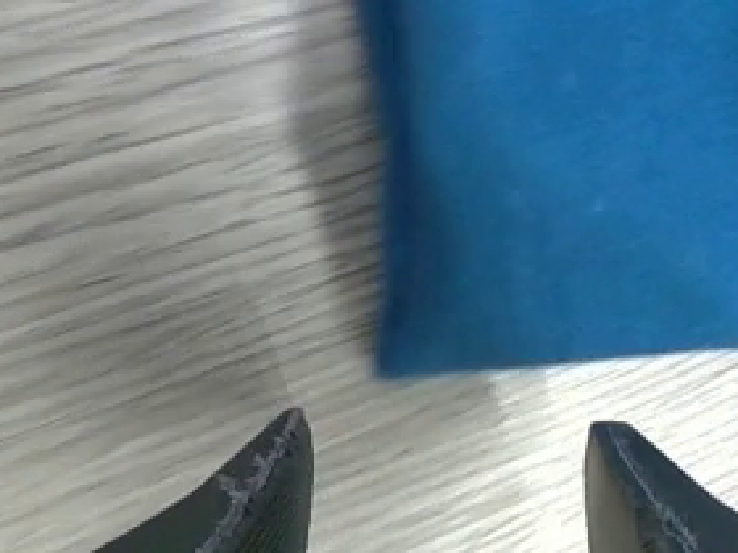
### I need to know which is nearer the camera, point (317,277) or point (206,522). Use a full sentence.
From the camera's viewpoint, the closer of point (317,277) and point (206,522) is point (206,522).

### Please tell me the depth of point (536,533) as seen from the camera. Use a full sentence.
The estimated depth of point (536,533) from the camera is 17.5 centimeters.

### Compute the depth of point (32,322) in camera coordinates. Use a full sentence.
The distance from the camera to point (32,322) comes out to 14.5 centimeters.

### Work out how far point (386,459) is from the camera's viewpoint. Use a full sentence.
Looking through the camera, point (386,459) is about 16.4 centimeters away.

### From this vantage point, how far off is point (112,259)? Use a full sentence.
The depth of point (112,259) is 14.6 centimeters.

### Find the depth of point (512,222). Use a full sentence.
The distance from the camera to point (512,222) comes out to 15.7 centimeters.

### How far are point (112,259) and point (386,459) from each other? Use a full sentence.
Point (112,259) and point (386,459) are 5.2 centimeters apart.

